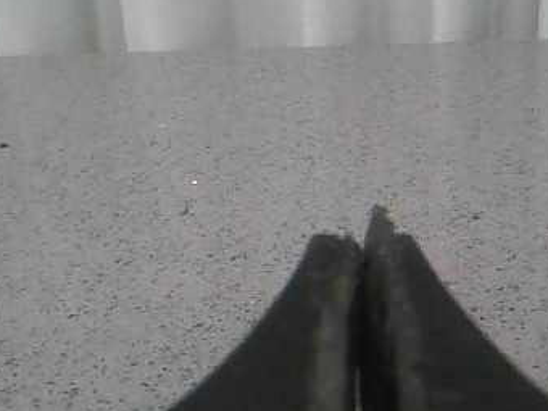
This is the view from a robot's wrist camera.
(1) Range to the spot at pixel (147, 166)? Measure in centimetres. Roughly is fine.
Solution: roughly 57 centimetres
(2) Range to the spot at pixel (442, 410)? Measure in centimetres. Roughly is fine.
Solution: roughly 7 centimetres
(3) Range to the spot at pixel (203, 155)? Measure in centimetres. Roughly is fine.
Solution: roughly 58 centimetres
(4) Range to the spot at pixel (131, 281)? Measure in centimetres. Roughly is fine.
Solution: roughly 45 centimetres
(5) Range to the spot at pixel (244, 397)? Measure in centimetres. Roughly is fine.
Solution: roughly 8 centimetres
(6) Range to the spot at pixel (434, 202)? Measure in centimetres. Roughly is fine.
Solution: roughly 49 centimetres
